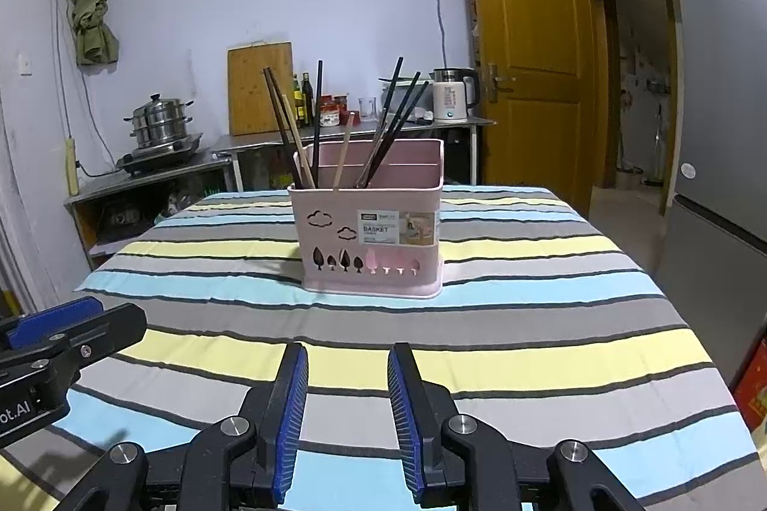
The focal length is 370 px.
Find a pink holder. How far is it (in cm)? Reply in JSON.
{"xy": [365, 241], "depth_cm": 35.0}
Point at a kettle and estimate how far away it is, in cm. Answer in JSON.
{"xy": [453, 106], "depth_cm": 139.0}
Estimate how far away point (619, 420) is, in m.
0.19
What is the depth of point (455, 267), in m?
0.40
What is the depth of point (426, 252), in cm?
33.9
